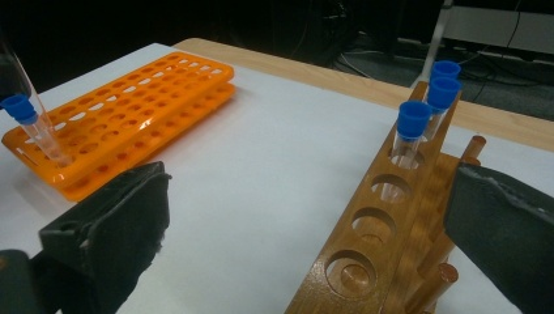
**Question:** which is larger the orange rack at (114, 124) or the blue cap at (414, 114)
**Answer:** The orange rack is physically larger.

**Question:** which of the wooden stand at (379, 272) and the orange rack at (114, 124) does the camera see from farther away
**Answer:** That's the orange rack.

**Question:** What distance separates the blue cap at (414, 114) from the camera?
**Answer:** Estimated at 157 millimetres.

